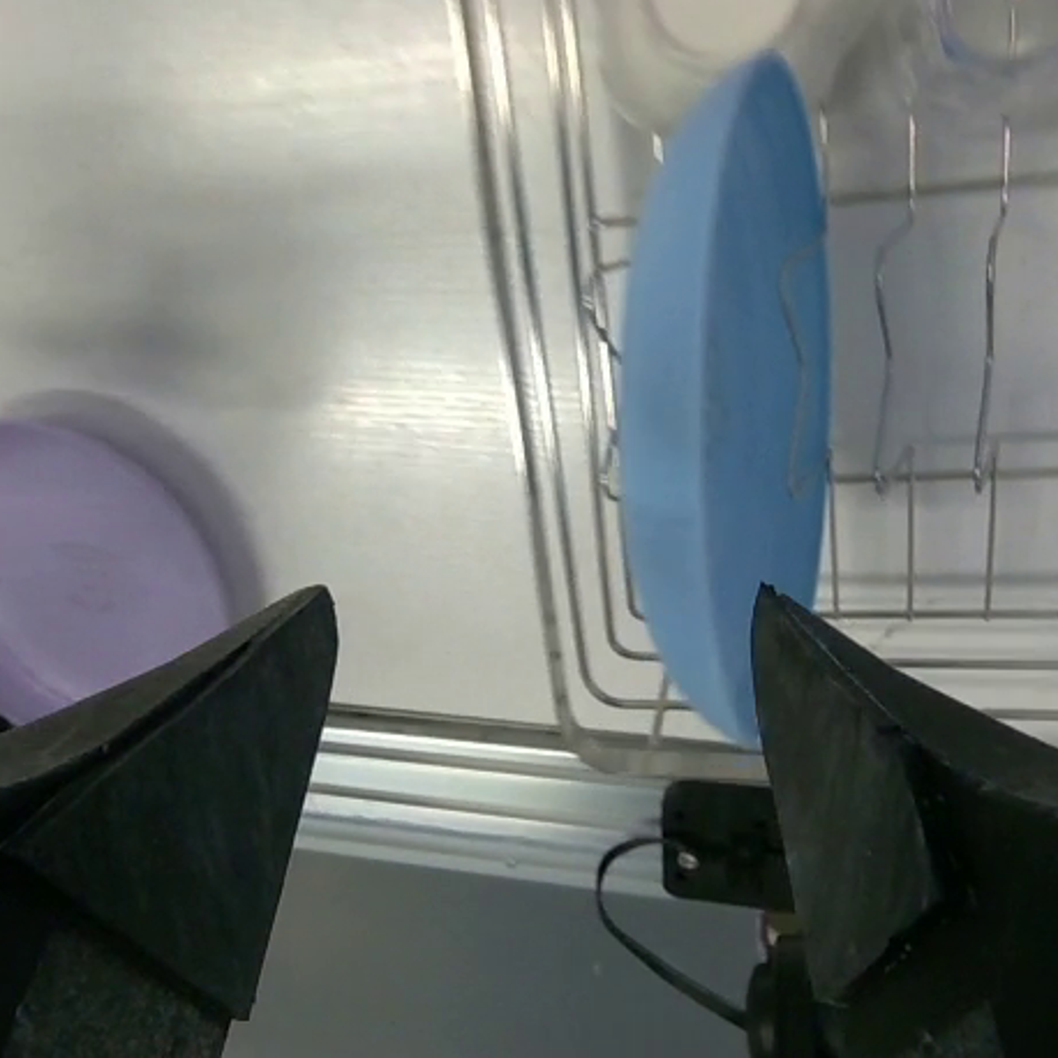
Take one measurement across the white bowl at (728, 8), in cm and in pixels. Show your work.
Real size ≈ 8.6 cm
Opposite edges: (599, 42), (858, 42)
Apparent size = 858 − 599 = 259 px
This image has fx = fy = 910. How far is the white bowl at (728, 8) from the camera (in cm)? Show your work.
Depth = focal length × real size ÷ apparent size = 910 × 8.6 ÷ 259 = 30.2 cm
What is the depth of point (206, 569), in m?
0.479
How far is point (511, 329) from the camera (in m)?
0.399
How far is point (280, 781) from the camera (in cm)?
12.4
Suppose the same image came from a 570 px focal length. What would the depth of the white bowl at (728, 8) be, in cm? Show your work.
Depth = focal length × real size ÷ apparent size = 570 × 8.6 ÷ 259 = 18.9 cm
